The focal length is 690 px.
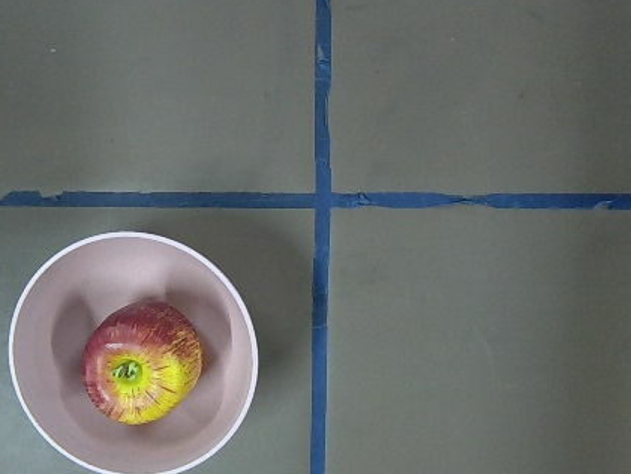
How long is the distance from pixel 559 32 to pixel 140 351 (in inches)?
12.60

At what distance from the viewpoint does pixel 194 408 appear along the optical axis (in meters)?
0.46

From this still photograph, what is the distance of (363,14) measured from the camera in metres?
0.44

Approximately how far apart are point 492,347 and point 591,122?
0.15m

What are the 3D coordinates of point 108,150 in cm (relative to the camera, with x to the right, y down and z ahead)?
(-13.7, -5.7, 45.6)

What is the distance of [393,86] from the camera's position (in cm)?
44.8

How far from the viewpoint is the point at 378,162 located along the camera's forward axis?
0.45m

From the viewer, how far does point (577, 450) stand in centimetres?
46.9

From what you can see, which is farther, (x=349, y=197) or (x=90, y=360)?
(x=349, y=197)

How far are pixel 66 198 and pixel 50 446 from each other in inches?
6.99

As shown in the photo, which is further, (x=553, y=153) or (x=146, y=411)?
(x=553, y=153)

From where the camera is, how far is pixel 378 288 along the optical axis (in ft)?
1.51

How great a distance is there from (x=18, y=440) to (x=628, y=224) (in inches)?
17.32

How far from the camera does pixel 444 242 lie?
0.46 meters

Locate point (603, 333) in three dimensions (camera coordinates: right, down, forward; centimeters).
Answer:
(18.8, 6.4, 46.0)

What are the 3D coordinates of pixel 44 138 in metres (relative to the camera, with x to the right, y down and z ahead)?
(-0.180, -0.065, 0.456)

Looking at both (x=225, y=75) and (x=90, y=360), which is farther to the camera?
(x=225, y=75)

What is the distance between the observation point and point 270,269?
0.46 meters

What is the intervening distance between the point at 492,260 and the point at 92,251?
0.832 feet

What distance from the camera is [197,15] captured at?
446 mm
